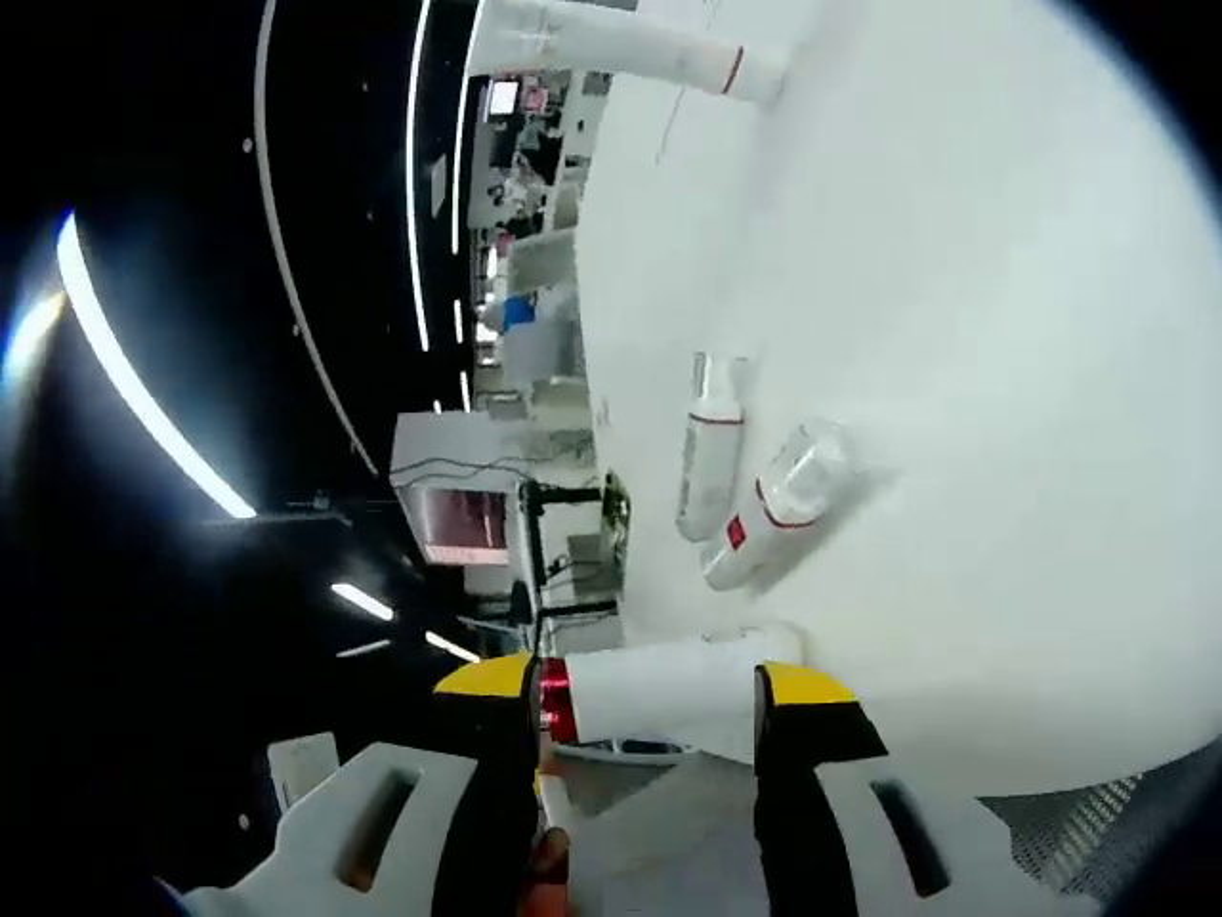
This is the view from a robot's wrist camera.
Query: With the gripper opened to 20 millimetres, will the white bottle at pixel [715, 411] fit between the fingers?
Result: Nope
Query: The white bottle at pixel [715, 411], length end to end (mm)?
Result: 116 millimetres
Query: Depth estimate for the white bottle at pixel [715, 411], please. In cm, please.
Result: 23.1 centimetres
